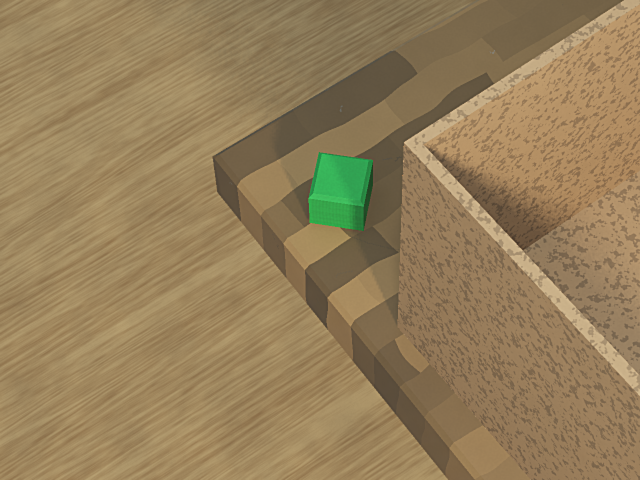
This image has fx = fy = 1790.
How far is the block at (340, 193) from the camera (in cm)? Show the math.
True span ≈ 2.6 cm
Edge pixels: (335, 226), (346, 156)
Span in pixels = √((346 − 335)² + (226 − 156)²) = 71 px
Distance = focal length × true span ÷ span in pixels = 1790 × 2.6 ÷ 71 = 65.5 cm
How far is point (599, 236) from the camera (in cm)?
65.8
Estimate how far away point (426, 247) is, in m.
0.57
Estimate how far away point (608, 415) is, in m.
0.52
